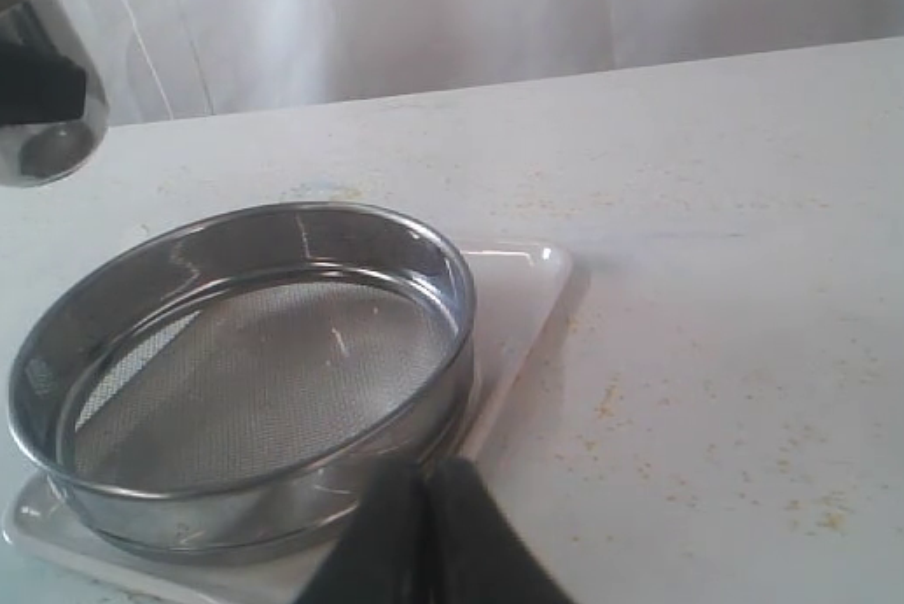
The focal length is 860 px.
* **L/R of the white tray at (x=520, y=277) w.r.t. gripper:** Right.
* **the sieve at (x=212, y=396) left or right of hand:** Left.
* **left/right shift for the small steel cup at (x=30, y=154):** Left by 12.8 cm.
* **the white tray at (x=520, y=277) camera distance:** 46.5 cm.
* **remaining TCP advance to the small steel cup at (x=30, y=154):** 19.4 cm.
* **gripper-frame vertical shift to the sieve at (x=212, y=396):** Down by 12.1 cm.
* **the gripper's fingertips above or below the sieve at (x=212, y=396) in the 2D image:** Below.
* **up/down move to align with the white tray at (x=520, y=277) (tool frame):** Down by 8.0 cm.
